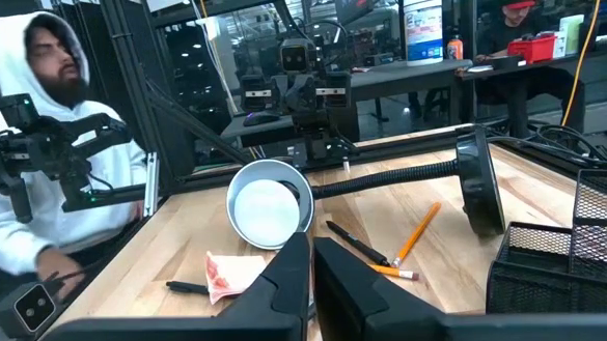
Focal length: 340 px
fingertip plane to the pencil at pixel (414, 237) (cm): 28
fingertip offset to the black pen at pixel (370, 253) (cm; use signs: + is right and down and forward): (+10, +17, +26)
the pencil at pixel (414, 237) side-to-side offset (cm; positive means right): +16
